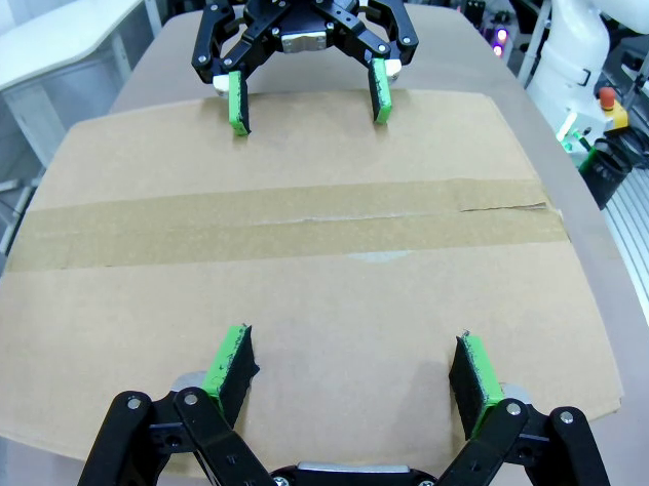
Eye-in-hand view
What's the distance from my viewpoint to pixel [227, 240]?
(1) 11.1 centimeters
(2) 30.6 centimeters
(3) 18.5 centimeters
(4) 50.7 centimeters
3
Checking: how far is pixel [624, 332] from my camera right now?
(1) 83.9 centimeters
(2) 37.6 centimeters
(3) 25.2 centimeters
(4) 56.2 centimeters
3
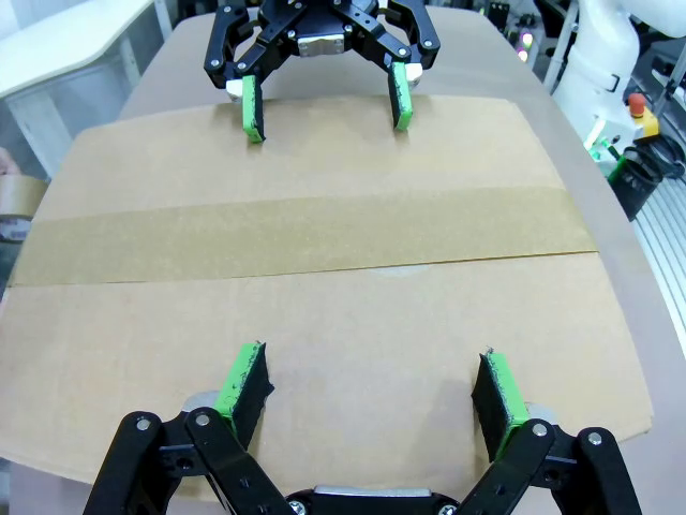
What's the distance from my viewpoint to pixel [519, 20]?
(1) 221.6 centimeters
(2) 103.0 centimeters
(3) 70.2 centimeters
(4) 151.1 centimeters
4
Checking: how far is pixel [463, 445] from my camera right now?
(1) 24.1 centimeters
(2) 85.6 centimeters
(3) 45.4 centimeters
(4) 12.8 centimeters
4
